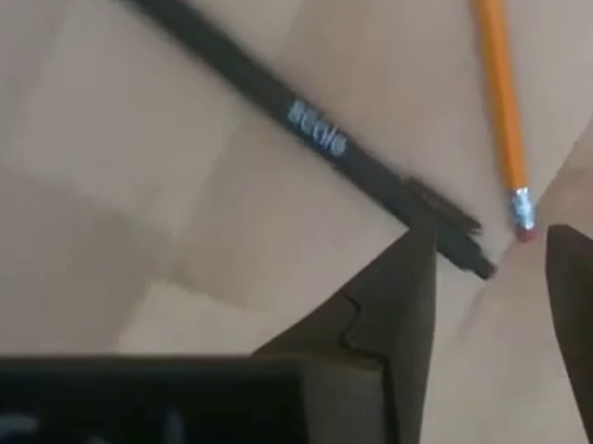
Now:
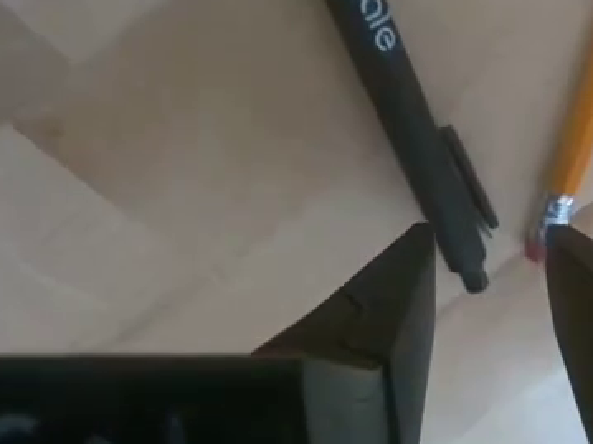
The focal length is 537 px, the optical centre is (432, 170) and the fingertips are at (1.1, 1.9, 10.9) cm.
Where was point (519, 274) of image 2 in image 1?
[520, 253]
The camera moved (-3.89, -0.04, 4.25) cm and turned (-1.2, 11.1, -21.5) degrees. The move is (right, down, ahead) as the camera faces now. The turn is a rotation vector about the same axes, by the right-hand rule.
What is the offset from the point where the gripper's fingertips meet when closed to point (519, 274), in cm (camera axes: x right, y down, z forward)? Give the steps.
Match in image 1: (520, 253)
Lens distortion: small
With the camera's turn undone = (520, 253) rotated by (1.2, -11.1, 21.5) degrees = (383, 248)
Parallax in x = 383 - 519 = -136 px
Pixels from centre = 383 - 432 = -49 px
Depth = (focal length * move right - pixels from centre * move ahead) / parallax = (537 * (-3.89) - (-49) * 4.25) / (-136) = (-2088.93 - (-208.25)) / (-136) = -1880.68 / (-136) = 13.8 cm
Right of the camera = (x - centre x) * depth / focal length = (519 - 432) * 13.8 / 537 = 2.2 cm
Down from the camera = (y - centre y) * depth / focal length = (274 - 170) * 13.8 / 537 = 2.7 cm
Offset = (right, down, depth) - fingertips = (2.2, 2.7, 13.8) - (1.1, 1.9, 10.9) = (1.1, 0.8, 2.9) cm
If I closed now, would that point be between the fingertips? no
